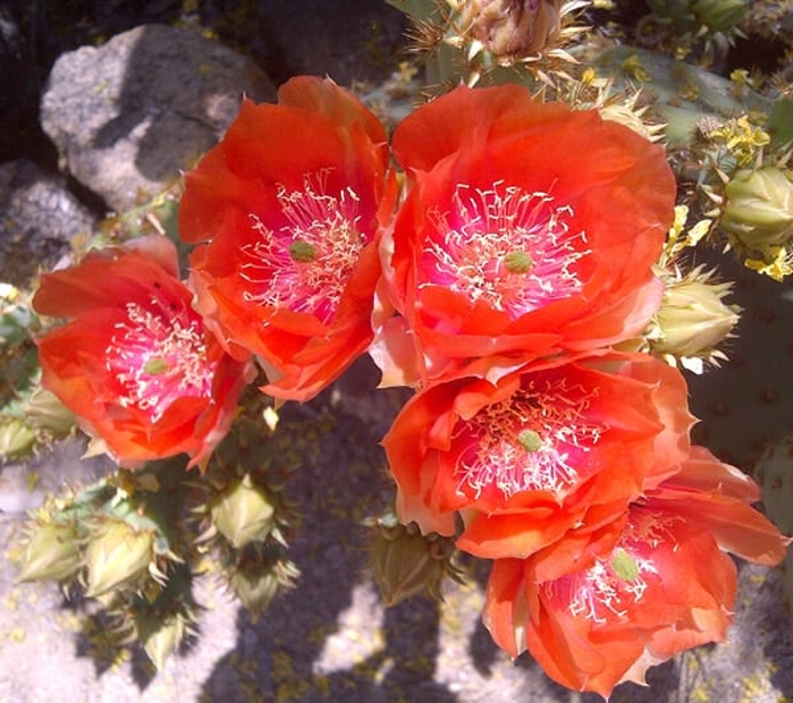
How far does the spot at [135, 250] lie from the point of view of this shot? ~356 mm.
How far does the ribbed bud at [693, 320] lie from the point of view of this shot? ~328 mm.
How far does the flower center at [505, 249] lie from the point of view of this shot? ~326 mm.
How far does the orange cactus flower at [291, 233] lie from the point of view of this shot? ~346 mm.
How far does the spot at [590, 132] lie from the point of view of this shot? ~301 mm.
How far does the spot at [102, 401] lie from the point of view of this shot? ~356 mm.
